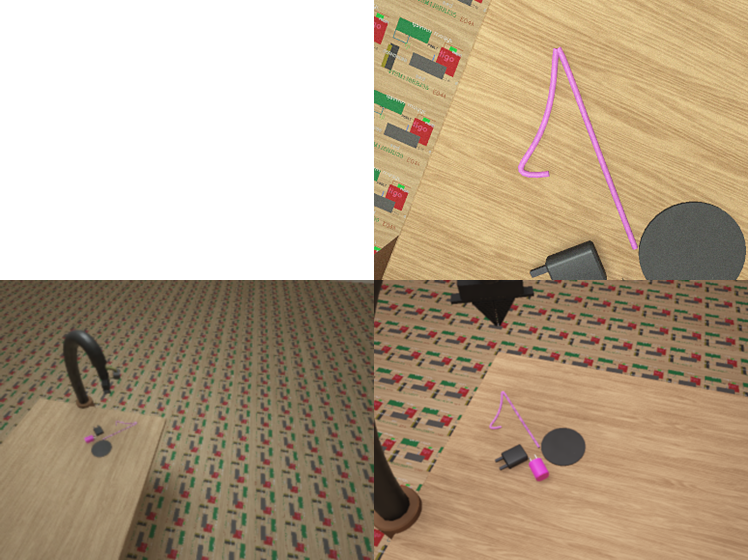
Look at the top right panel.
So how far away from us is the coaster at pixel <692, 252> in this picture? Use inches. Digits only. 14
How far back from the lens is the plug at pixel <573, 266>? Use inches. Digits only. 13
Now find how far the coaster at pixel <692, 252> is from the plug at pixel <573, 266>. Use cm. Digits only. 11
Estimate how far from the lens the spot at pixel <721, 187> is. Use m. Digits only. 0.34
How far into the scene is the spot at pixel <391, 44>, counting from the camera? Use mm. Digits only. 982
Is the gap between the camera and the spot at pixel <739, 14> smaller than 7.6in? nope
